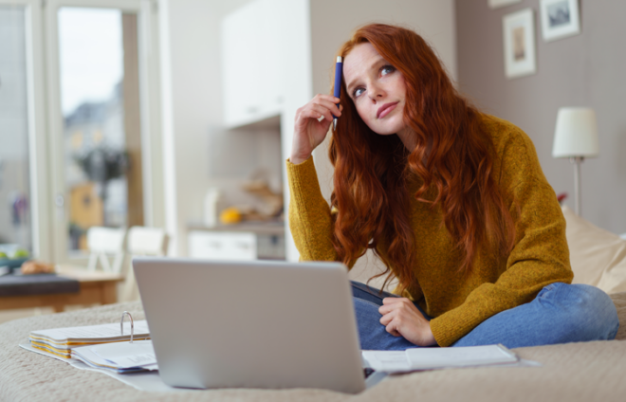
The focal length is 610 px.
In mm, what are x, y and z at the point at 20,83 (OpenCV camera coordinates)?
(-2069, -828, 4285)

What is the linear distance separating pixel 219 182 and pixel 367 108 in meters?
3.29

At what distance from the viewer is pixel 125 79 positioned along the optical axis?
180 inches

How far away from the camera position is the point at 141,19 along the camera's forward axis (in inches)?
181

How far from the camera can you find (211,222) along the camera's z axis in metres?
4.24

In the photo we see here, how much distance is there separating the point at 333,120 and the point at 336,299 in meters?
0.81

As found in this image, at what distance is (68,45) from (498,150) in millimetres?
3948

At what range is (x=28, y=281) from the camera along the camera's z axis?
226cm

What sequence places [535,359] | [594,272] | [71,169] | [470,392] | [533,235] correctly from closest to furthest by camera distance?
[470,392]
[535,359]
[533,235]
[594,272]
[71,169]

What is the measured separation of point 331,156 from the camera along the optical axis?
1507mm

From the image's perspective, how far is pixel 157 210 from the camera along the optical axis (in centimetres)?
464

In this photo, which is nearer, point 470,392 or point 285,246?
point 470,392

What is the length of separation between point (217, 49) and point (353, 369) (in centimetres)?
410

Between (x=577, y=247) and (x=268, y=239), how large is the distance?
6.29 feet

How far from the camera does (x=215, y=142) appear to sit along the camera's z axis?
14.7 feet

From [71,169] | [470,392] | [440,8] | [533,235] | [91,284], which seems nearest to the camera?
[470,392]

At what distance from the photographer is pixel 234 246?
378 centimetres

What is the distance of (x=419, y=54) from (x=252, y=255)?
2.46 metres

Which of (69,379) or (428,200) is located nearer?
(69,379)

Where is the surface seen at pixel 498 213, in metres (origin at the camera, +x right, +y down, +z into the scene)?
(0.37, 0.03, 1.22)

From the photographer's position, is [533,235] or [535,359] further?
[533,235]

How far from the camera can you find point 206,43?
448cm

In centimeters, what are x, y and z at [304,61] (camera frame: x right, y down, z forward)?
(-4, -70, 302)
